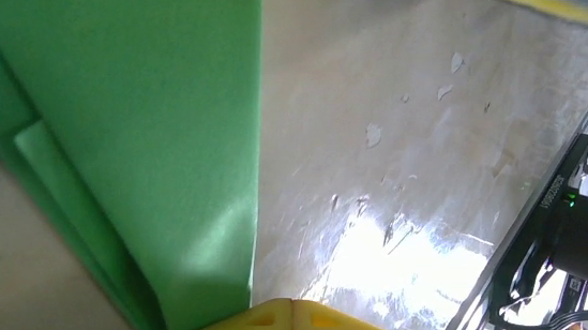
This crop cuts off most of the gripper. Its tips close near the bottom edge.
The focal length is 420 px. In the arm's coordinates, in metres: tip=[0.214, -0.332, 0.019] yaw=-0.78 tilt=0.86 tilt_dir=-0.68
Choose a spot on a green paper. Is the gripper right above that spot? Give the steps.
Green paper: pixel (135, 100)
Where the gripper would land: (274, 310)
Error right in the picture ≈ -0.028 m
Error up in the picture ≈ 0.054 m
Picture right, in the arm's axes = (cos(yaw), sin(yaw)) = (cos(-0.78), sin(-0.78)) = (0.711, -0.703)
Picture up, in the arm's axes = (-sin(yaw), cos(yaw)) = (0.703, 0.711)
Move = error right × picture right + error up × picture up = -0.028 × (0.711, -0.703) + 0.054 × (0.703, 0.711) = (0.018, 0.058) m
New position = tip + move = (0.214, -0.332) + (0.018, 0.058) = (0.232, -0.274) m
Distance to move = √(0.018² + 0.058²) = 0.061 m
Lined up (within 0.02 m)? 0.061 ≥ 0.02, so no
